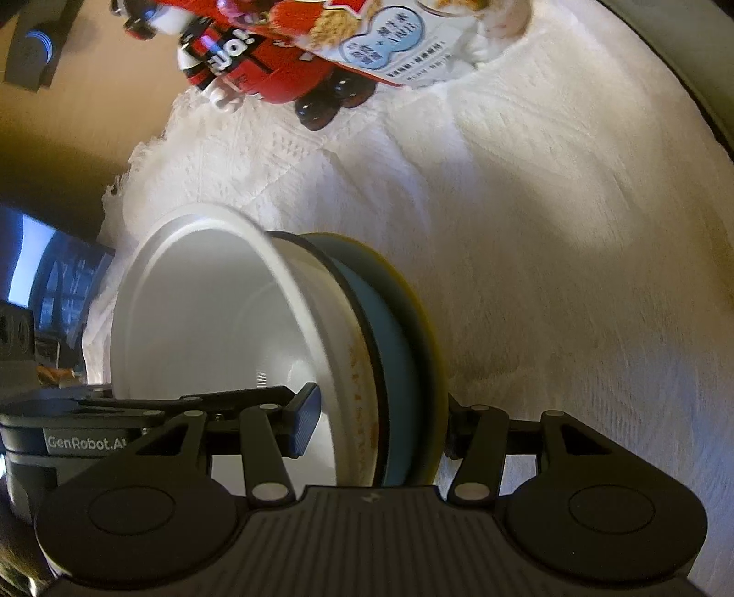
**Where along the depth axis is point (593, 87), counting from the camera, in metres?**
The camera is separated from point (593, 87) by 0.134 metres.

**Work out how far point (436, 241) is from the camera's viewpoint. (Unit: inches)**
The camera sees point (436, 241) at a depth of 7.4 inches.

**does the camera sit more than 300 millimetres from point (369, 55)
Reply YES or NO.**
NO

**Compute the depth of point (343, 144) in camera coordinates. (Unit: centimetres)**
From the viewpoint of this photo, point (343, 144) is 25.5 centimetres away.

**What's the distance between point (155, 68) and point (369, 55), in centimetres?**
A straight line from point (155, 68) to point (369, 55) would be 29.1 centimetres long.

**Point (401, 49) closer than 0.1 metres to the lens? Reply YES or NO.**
NO

